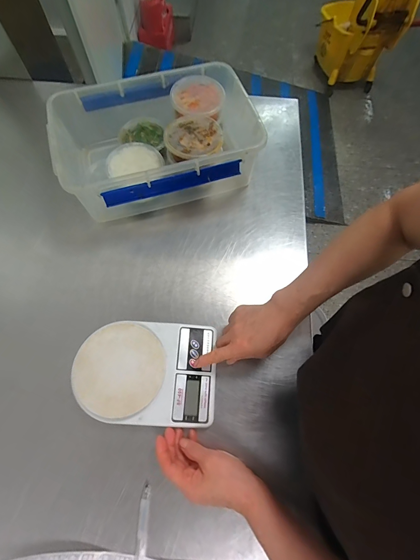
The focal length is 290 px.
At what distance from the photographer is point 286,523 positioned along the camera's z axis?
323 mm

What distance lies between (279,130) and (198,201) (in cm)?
28.3

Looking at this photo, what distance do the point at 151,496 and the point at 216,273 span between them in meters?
0.357

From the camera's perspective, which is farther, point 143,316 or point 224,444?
point 143,316

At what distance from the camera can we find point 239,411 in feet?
1.475

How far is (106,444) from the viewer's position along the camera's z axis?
434 mm

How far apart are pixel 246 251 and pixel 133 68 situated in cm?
165.0

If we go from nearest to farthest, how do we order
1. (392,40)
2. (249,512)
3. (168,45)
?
(249,512) < (392,40) < (168,45)

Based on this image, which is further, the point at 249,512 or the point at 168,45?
the point at 168,45

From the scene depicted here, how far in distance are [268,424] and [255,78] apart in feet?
5.937

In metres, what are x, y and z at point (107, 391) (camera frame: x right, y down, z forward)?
(-0.148, 0.160, 0.419)

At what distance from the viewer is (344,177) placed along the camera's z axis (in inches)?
63.49

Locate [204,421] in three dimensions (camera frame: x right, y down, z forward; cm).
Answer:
(-0.8, 20.8, 42.8)

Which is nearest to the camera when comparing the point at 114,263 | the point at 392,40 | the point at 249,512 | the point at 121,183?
the point at 249,512

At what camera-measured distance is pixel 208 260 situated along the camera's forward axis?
0.564 metres

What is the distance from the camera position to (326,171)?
1.601 metres

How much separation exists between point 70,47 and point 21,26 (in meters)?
0.143

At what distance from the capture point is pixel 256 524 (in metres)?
0.332

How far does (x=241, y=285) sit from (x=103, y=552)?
42.6 centimetres

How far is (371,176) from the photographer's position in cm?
162.0

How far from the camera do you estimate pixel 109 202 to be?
0.509m

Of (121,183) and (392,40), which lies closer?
(121,183)

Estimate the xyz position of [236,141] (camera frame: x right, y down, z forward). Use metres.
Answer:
(0.059, -0.303, 0.636)
